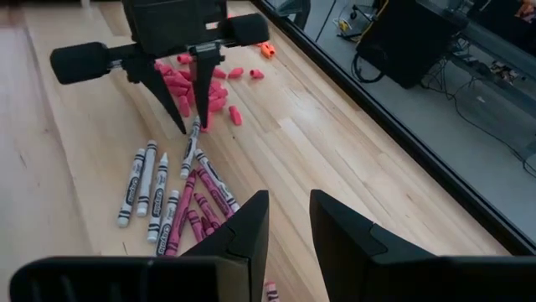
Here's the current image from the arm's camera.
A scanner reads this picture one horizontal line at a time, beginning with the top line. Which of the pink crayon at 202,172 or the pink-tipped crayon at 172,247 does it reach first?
the pink crayon
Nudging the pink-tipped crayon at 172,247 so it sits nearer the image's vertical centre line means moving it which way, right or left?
right
